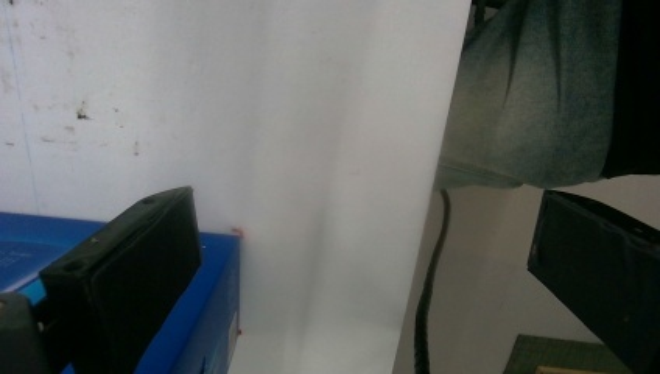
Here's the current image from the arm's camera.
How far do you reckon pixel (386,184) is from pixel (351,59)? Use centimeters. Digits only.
9.3
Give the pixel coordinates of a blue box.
(210,310)
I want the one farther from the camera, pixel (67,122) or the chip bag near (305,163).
not in this picture
